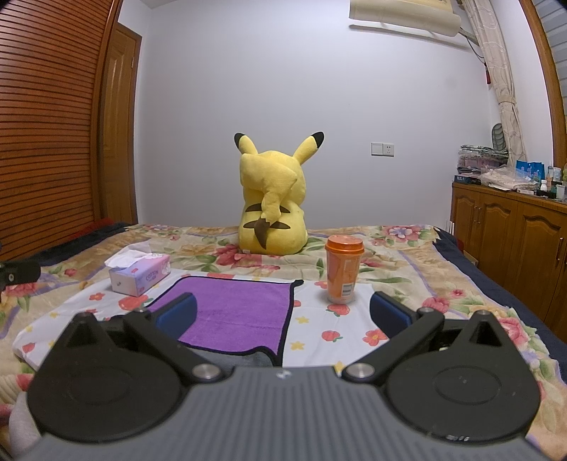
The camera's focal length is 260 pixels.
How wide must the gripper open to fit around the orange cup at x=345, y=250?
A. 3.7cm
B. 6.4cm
B
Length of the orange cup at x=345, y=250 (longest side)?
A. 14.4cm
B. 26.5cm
A
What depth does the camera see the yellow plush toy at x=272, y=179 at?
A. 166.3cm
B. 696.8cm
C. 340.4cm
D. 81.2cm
D
